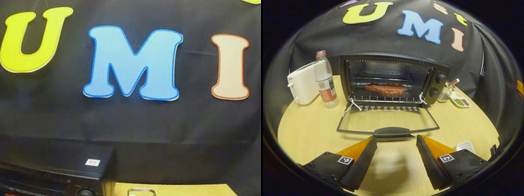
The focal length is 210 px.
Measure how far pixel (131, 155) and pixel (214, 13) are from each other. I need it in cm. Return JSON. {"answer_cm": 68.2}
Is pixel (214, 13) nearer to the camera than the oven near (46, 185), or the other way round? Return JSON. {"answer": "oven near (46, 185)"}
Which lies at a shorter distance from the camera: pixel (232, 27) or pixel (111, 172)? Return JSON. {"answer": "pixel (111, 172)"}
